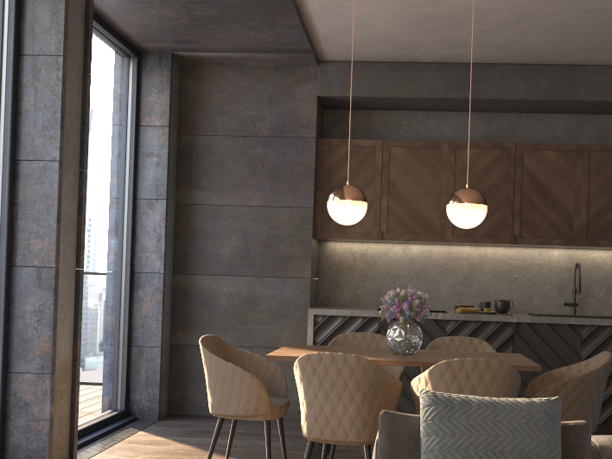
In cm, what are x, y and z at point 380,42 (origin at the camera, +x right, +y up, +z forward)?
(59, 145, 603)

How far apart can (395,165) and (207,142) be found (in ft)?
5.34

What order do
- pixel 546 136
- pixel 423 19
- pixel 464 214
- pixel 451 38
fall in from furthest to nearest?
pixel 546 136 → pixel 451 38 → pixel 423 19 → pixel 464 214

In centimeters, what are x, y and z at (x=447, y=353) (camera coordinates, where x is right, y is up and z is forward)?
(85, -75, 454)

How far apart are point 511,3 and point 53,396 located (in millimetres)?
3770

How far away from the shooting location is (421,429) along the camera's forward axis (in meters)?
2.71

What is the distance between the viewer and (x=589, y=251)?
6642mm

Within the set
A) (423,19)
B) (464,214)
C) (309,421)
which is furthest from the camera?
(423,19)

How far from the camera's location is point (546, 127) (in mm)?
6775

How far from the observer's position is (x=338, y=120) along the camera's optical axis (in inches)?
277

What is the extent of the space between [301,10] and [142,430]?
10.8 ft

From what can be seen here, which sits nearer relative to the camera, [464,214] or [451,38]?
[464,214]

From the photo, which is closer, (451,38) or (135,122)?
(451,38)

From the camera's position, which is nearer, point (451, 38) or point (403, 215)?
point (451, 38)

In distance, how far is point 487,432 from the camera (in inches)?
102

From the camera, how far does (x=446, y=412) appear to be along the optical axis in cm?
269

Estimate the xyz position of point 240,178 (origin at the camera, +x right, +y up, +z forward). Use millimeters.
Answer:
(-552, 431, 6611)

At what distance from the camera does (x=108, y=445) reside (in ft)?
17.3

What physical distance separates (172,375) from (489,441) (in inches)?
173

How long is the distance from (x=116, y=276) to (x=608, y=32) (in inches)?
163

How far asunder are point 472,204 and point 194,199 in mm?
3020

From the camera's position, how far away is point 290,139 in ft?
21.6

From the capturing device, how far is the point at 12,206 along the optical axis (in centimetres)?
446
